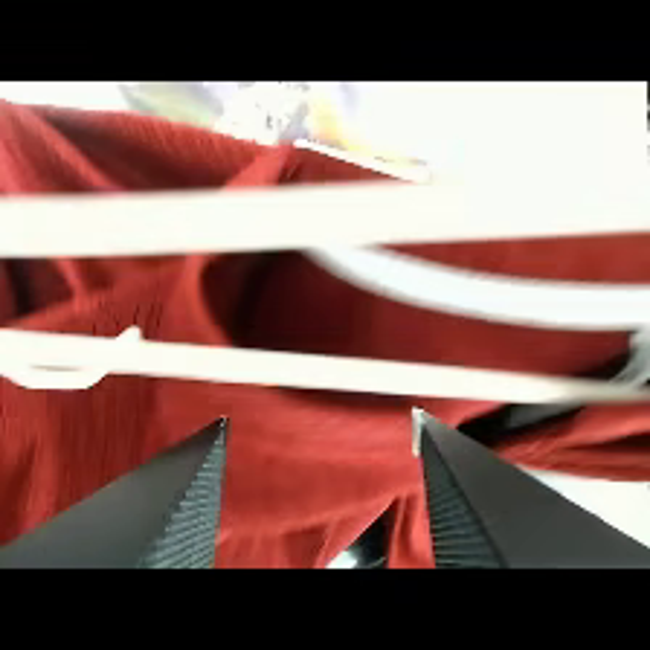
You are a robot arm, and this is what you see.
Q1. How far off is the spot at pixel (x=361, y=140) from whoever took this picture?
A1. 51.9 centimeters.

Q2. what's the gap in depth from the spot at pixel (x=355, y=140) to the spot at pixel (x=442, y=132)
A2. 8.4 centimeters.

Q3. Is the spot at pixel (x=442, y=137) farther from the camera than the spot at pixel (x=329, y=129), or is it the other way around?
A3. The spot at pixel (x=442, y=137).

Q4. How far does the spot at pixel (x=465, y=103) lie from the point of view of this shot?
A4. 62.6 centimeters.

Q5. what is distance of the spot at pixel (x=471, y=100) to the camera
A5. 63.4 centimeters.

